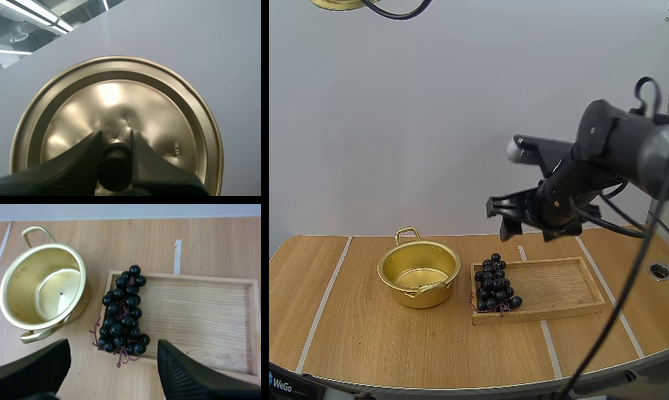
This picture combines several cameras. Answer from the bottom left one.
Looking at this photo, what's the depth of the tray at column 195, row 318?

10.8 in

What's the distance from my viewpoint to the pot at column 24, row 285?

12.4 in

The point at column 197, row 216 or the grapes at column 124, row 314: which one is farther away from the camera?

The point at column 197, row 216

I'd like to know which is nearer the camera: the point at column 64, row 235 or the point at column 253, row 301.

The point at column 253, row 301

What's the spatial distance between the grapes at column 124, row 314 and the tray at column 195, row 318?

4.9 in

